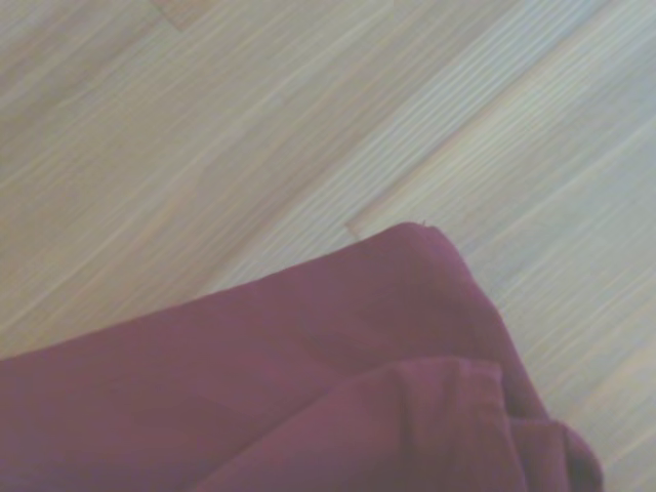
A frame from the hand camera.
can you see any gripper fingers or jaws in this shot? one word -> No
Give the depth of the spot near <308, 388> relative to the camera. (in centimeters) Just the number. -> 18.6
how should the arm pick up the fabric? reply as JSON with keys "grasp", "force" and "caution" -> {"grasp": "pinch a raised fold or the corner from above", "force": "light but firm enough not to slip", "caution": "lift slowly, it may unfold, and avoid scraping the wood"}
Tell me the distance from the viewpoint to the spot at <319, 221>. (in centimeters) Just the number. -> 19.9
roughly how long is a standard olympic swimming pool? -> 50 metres
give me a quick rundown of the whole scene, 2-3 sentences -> A piece of maroon fabric, folded or bunched up, lies along the bottom of the view. It rests on a light wood surface with visible grain and seams running diagonally. The image is a bit soft, and nothing else stands out.
